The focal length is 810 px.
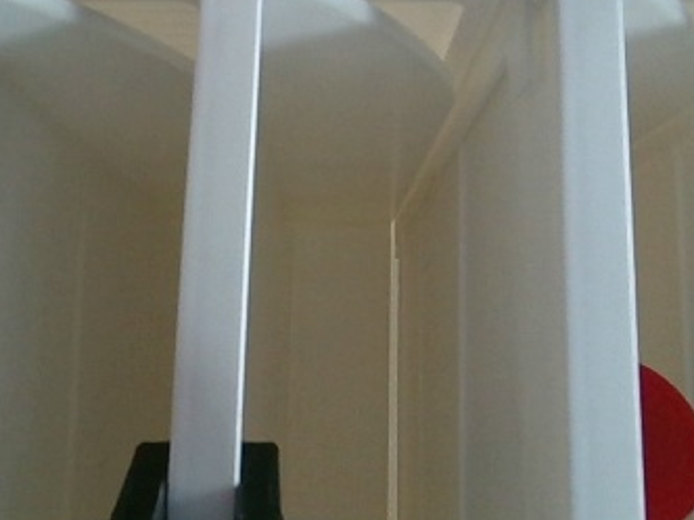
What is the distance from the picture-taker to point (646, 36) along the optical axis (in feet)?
0.61

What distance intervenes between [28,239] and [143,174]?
7.8 centimetres

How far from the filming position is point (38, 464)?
230 mm

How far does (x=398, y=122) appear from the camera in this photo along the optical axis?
24.7 centimetres

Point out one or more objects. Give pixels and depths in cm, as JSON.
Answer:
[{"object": "thin white drawer lip", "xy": [216, 299], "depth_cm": 15.0}]

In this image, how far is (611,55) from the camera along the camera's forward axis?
155 mm

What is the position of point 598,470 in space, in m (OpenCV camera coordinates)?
(0.041, 0.034, 0.142)

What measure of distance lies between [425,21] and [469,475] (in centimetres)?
11.6

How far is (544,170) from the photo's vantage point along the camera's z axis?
0.529 ft

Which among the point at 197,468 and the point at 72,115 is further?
the point at 72,115

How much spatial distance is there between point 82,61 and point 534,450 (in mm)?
135

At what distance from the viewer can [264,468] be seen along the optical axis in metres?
0.15

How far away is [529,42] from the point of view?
0.17m

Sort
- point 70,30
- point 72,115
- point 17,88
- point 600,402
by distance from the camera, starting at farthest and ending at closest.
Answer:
point 72,115
point 17,88
point 70,30
point 600,402

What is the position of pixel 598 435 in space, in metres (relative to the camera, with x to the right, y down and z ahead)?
(0.041, 0.029, 0.143)

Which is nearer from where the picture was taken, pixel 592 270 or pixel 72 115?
pixel 592 270

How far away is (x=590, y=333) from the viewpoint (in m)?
0.14

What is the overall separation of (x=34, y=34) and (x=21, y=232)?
0.197ft
